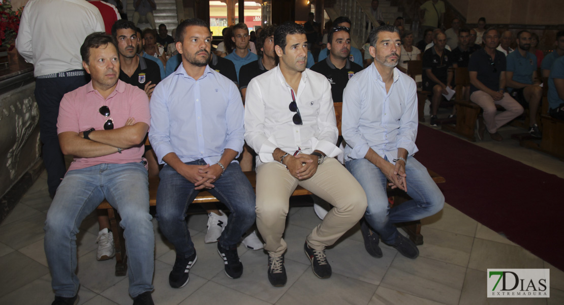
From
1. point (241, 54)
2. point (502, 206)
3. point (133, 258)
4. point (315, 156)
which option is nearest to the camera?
point (133, 258)

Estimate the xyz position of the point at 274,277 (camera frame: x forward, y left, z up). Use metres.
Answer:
(2.34, 0.04, -0.76)

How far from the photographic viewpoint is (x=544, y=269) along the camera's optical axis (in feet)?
8.16

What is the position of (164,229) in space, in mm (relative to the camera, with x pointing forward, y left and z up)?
(2211, 676, -439)

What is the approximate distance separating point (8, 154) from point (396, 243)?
3.23m

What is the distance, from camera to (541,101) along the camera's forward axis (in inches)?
215

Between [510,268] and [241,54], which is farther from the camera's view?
[241,54]

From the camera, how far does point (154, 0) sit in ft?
34.4

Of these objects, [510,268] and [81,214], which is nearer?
[81,214]

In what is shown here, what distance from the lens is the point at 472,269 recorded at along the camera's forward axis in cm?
250

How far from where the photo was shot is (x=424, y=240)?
2865mm

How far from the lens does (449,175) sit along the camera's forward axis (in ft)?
13.3

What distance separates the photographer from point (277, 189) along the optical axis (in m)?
2.31

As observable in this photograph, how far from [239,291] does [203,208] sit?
0.90 m

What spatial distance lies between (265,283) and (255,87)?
125 centimetres

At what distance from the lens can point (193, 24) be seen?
247 cm

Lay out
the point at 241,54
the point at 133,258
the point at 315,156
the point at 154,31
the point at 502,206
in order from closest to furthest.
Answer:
the point at 133,258
the point at 315,156
the point at 502,206
the point at 241,54
the point at 154,31

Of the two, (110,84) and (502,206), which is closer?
(110,84)

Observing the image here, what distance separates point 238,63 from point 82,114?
2.49 m

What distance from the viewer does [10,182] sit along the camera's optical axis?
11.1 feet

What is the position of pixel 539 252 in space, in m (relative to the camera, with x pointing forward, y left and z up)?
(2.67, -1.79, -0.70)

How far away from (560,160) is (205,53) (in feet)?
14.4

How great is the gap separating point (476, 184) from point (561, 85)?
184 cm
